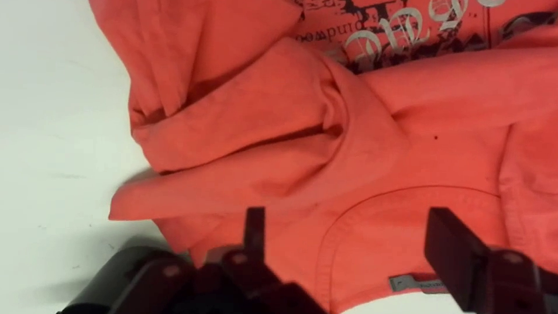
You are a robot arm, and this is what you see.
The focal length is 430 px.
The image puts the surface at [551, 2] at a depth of 26.0 cm.
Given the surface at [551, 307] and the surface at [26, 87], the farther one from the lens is the surface at [26, 87].
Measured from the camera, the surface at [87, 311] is 35.5 cm away.
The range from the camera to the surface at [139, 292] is 10.3 cm.
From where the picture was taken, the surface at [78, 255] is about 43.0 cm away.
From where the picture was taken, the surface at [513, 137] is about 29.2 cm away.
